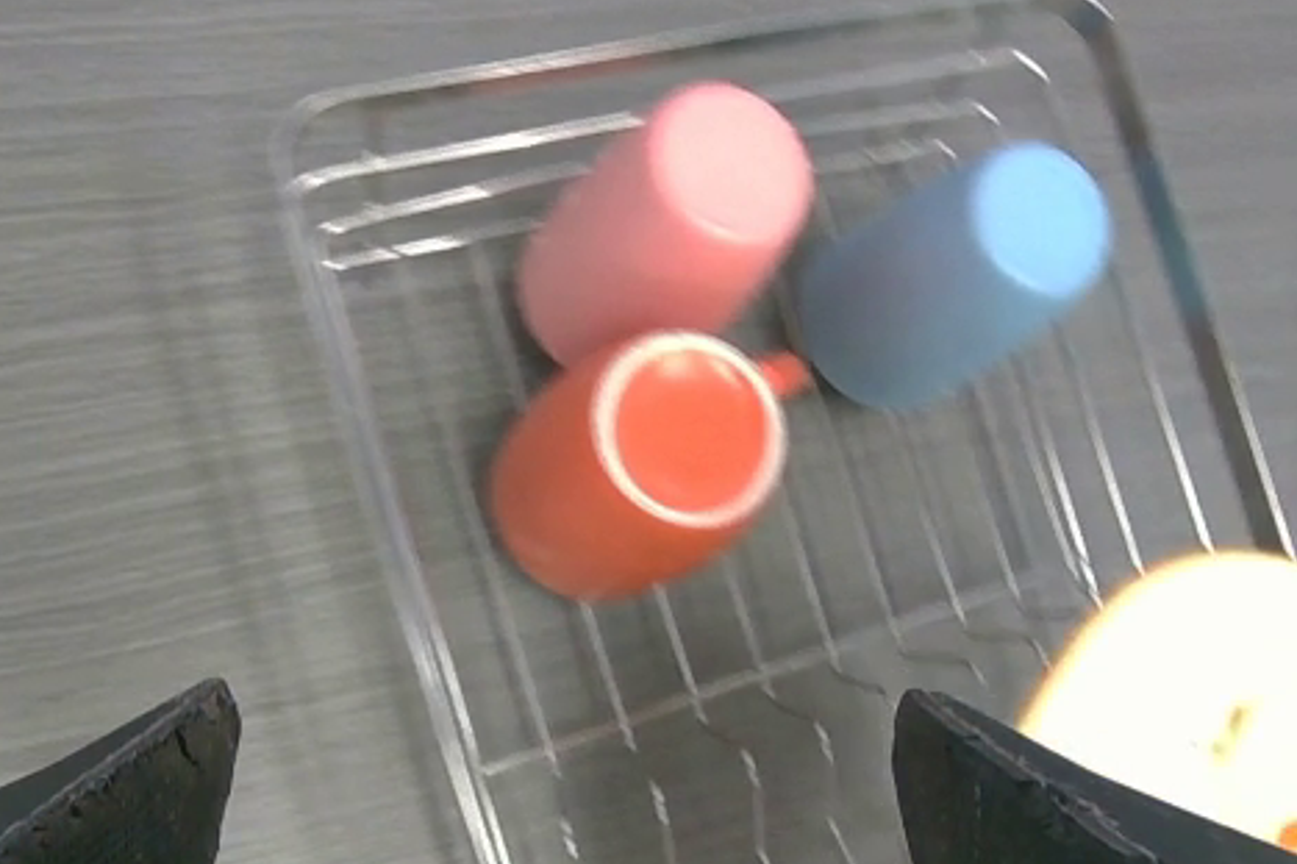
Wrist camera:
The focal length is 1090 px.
Prompt: is a 0.14 m opening between the fingers too small for the pink cup at x=687, y=212?
(a) Yes (b) No
Response: (b) No

Prompt: To get to the mug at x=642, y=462 in this view, which way must the light blue cup at x=934, y=290 slide, left or right?
(a) left (b) right
Response: (a) left

Prompt: Down or up in the picture: which way must the light blue cup at x=934, y=290 go to end up at the mug?
(a) up (b) down
Response: (b) down

Prompt: Toward which side of the frame must the pink cup at x=687, y=212 be moved to get to the light blue cup at x=934, y=290? Pick left or right.
(a) right (b) left
Response: (a) right

Prompt: In the wrist camera image, which vertical direction is the pink cup at x=687, y=212 from the mug? Pick down or up.
(a) up (b) down
Response: (a) up

